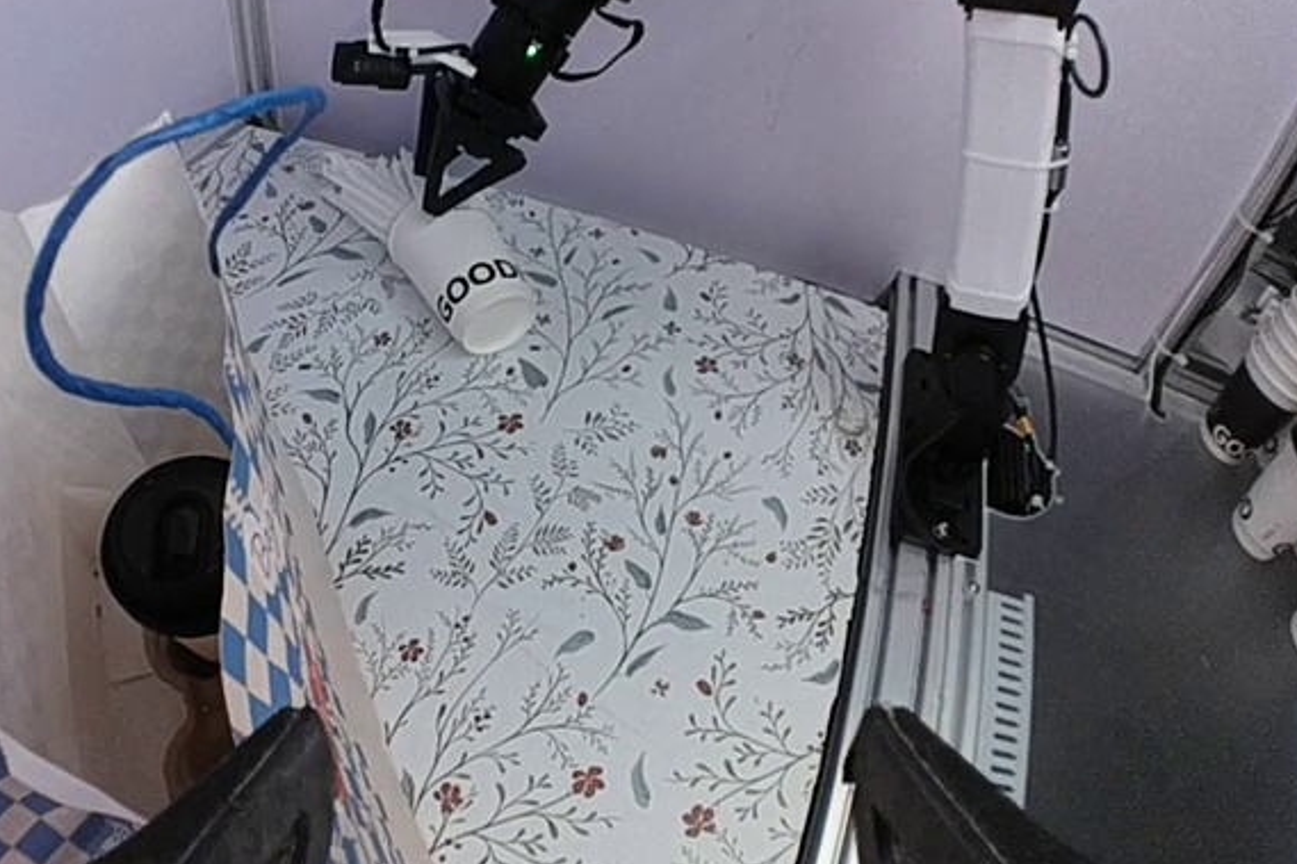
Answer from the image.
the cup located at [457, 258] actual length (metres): 0.125
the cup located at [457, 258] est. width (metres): 0.070
